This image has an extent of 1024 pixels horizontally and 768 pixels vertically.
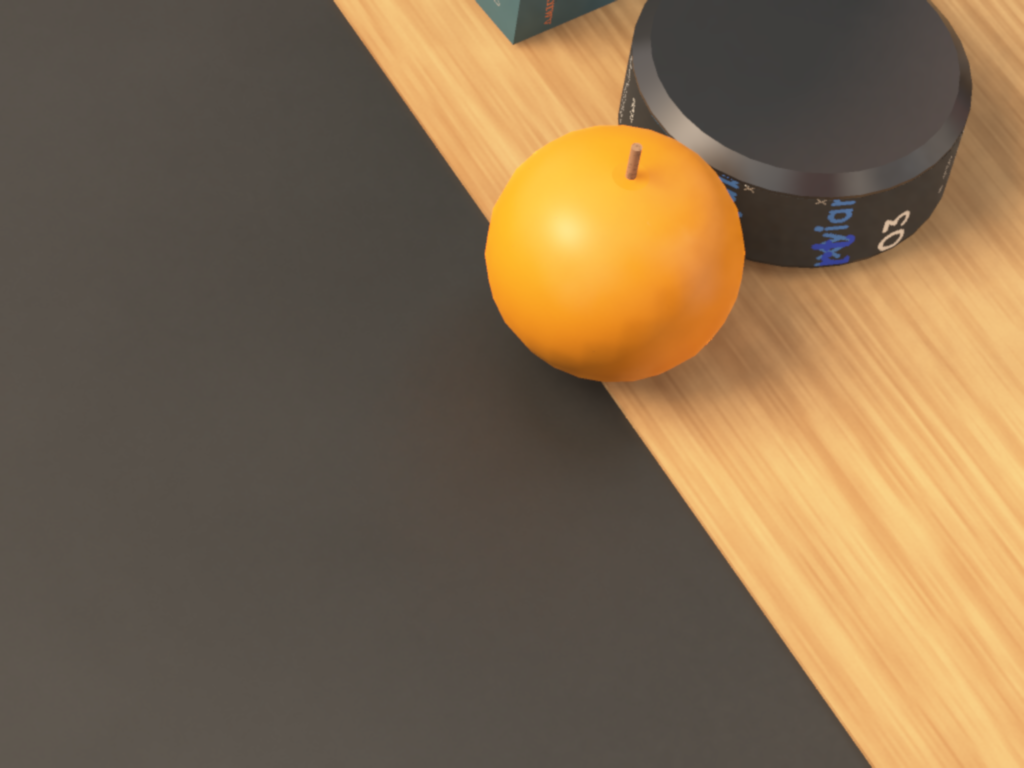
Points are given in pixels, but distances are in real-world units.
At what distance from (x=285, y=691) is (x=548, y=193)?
129 millimetres

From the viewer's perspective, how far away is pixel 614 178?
0.798 meters

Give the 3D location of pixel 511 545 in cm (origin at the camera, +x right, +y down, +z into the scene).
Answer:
(0.0, 3.7, 80.3)

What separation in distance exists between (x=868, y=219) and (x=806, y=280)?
2.4 centimetres

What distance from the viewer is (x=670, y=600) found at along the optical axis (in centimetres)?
79.8

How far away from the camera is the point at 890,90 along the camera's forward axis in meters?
0.853

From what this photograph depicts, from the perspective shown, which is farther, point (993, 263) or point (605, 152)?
point (993, 263)

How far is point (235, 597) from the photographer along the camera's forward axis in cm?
78.6

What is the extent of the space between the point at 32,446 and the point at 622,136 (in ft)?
0.506

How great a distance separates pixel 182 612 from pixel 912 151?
0.210m

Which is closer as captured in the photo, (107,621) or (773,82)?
(107,621)

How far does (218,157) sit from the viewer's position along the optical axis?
0.864m

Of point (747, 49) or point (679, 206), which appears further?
point (747, 49)

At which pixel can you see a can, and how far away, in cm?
[808, 115], 84.5 cm

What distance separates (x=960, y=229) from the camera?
87.5 cm

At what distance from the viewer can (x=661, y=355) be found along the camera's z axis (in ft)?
2.645

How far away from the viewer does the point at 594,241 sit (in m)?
0.792

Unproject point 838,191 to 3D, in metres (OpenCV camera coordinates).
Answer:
(0.078, -0.046, 0.835)
